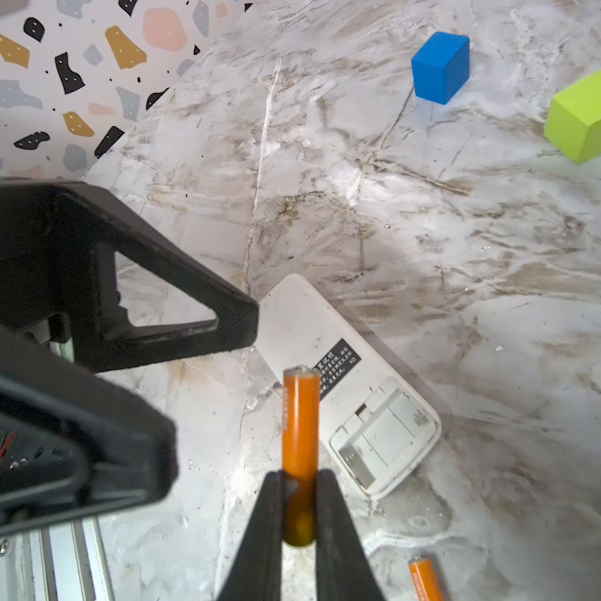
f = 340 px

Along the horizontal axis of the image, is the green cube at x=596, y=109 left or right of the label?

right

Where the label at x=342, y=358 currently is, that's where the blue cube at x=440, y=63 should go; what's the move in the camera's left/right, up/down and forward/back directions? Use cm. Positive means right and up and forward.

-7.6, -18.9, -4.7

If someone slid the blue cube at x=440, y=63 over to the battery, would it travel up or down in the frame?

down

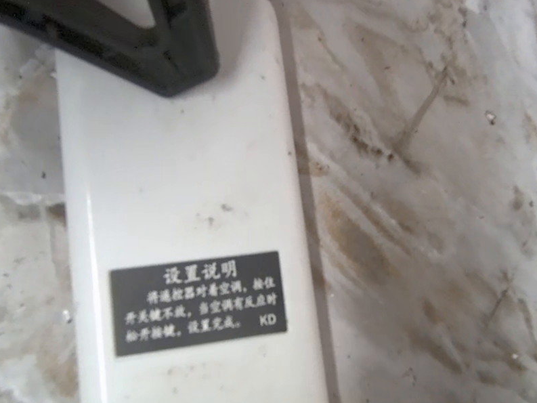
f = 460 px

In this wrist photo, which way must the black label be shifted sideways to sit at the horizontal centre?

right

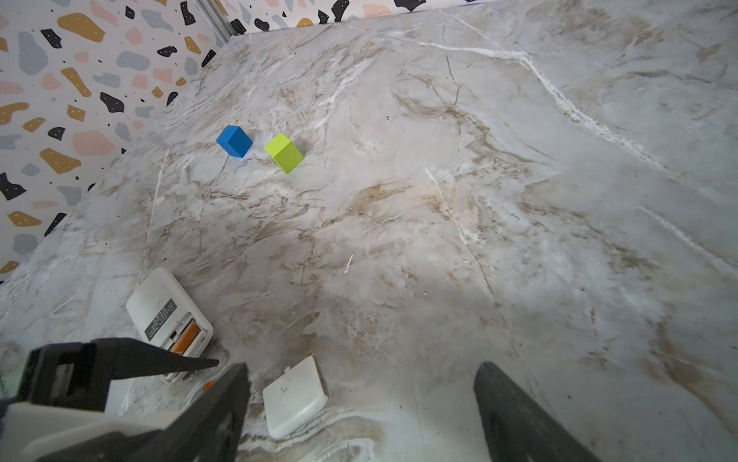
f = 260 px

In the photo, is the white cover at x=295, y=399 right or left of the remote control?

right

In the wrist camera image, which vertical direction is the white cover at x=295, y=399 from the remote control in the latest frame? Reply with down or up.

down

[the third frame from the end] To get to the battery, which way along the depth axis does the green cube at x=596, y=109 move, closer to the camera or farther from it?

closer

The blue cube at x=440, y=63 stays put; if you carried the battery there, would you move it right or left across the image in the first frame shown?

right

